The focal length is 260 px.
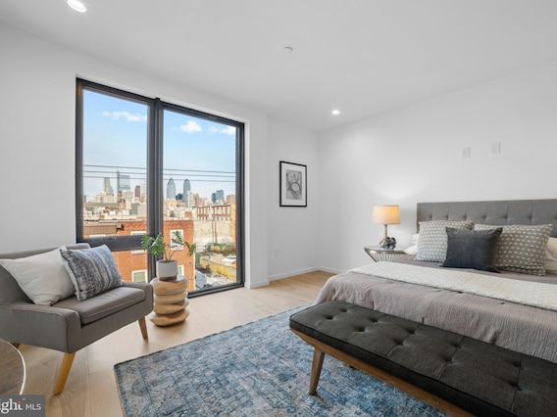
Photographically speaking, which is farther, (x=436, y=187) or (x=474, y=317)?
(x=436, y=187)

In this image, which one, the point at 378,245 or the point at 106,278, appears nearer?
the point at 106,278

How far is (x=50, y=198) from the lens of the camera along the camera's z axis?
2.43 m

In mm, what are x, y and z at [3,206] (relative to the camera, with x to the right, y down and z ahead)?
(-2207, -19, 2239)

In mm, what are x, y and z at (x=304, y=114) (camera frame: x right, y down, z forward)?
(417, -1481, 4109)

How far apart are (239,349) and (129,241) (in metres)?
1.76

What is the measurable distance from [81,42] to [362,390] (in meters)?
3.59

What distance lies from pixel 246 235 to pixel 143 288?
1.80 metres

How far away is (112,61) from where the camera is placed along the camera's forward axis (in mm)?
2747

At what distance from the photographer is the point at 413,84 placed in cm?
309

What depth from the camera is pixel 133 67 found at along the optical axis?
2.85 m

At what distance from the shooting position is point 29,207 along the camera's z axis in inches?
92.1

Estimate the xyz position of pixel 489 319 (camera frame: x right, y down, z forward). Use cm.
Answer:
(113, 59, 135)

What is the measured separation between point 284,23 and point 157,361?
2809 mm

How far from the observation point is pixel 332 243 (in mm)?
4721

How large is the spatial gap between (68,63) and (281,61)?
1987 mm

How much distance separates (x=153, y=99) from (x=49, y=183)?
4.63ft

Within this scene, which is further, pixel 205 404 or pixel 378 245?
pixel 378 245

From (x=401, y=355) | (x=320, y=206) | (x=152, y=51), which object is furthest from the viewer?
(x=320, y=206)

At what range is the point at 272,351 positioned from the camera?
6.90 feet

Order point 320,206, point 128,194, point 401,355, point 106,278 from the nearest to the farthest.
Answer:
point 401,355, point 106,278, point 128,194, point 320,206

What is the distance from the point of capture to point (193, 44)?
2441mm

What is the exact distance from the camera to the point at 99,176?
2.85 meters
